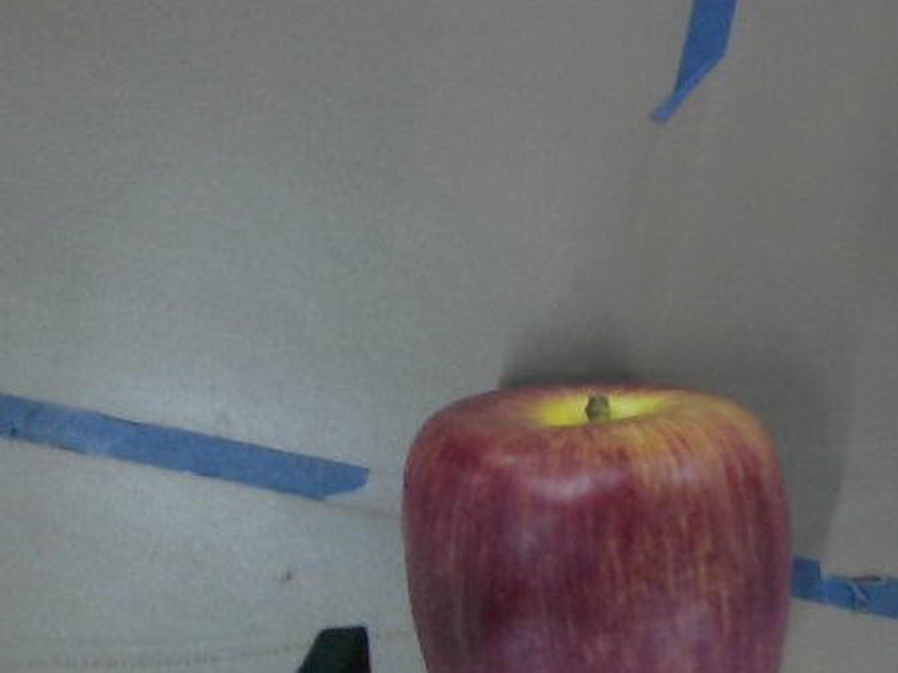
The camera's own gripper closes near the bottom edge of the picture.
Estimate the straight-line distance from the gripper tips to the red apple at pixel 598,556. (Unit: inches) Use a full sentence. The gap from the gripper tips to the red apple at pixel 598,556 is around 1.0 inches.
